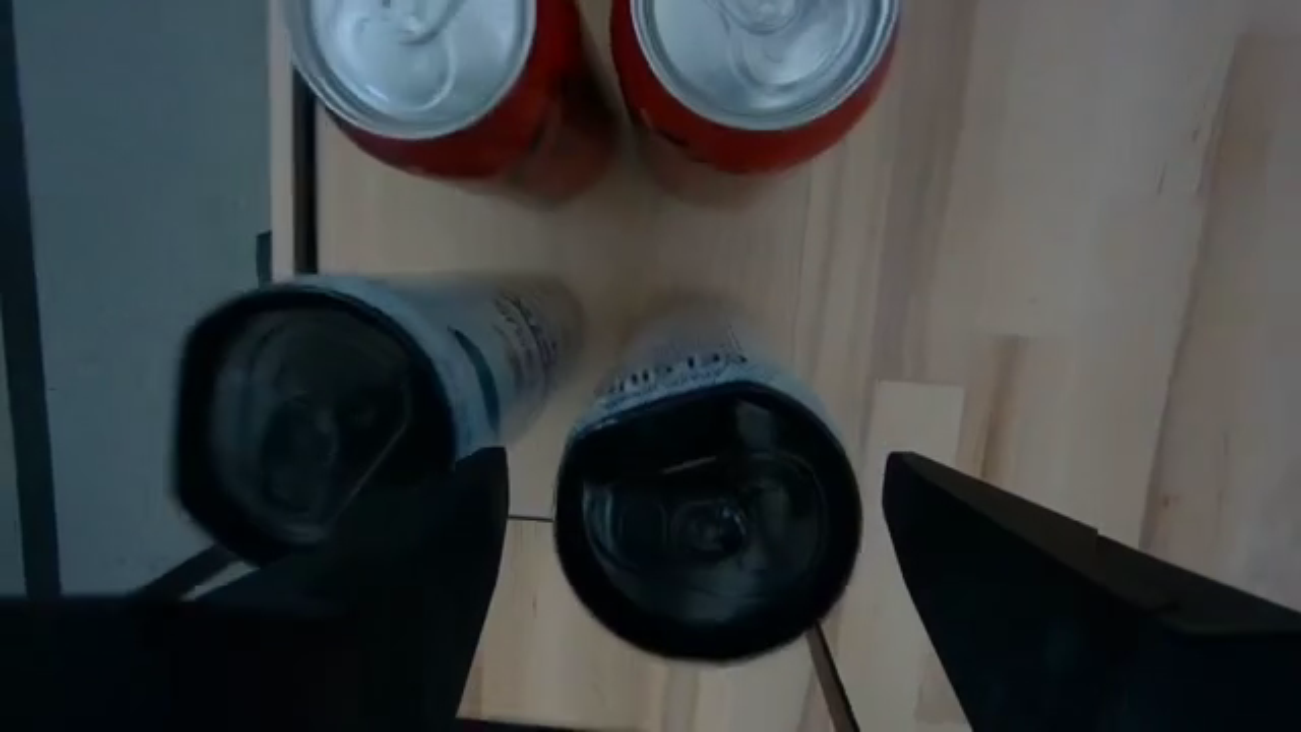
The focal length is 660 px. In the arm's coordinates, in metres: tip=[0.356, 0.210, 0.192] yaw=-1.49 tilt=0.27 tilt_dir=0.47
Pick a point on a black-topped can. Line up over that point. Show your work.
Black-topped can: pixel (706, 491)
Where the gripper would land: (716, 479)
Gap right in the picture ≈ -0.001 m
Gap up in the picture ≈ -0.002 m
Picture right, in the arm's axes = (cos(yaw), sin(yaw)) = (cos(-1.49), sin(-1.49)) = (0.081, -0.997)
Picture up, in the arm's axes = (-sin(yaw), cos(yaw)) = (0.997, 0.081)
Move = gap right × picture right + gap up × picture up = -0.001 × (0.081, -0.997) + (-0.002) × (0.997, 0.081) = (-0.002, 0.001) m
New position = tip + move = (0.356, 0.210) + (-0.002, 0.001) = (0.354, 0.211) m
Length of the move = √((-0.002)² + 0.001²) = 0.002 m
Lined up to begin with (within 0.02 m)? 0.002 < 0.02, so yes
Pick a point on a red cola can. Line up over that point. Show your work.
Red cola can: pixel (753, 74)
Where the gripper would land: (716, 479)
Gap right in the picture ≈ 0.007 m
Gap up in the picture ≈ 0.078 m
Picture right, in the arm's axes = (cos(yaw), sin(yaw)) = (cos(-1.49), sin(-1.49)) = (0.081, -0.997)
Picture up, in the arm's axes = (-sin(yaw), cos(yaw)) = (0.997, 0.081)
Move = gap right × picture right + gap up × picture up = 0.007 × (0.081, -0.997) + 0.078 × (0.997, 0.081) = (0.078, -0.001) m
New position = tip + move = (0.356, 0.210) + (0.078, -0.001) = (0.434, 0.209) m
Length of the move = √(0.078² + (-0.001)²) = 0.078 m
Lined up to begin with (within 0.02 m)? 0.078 ≥ 0.02, so no
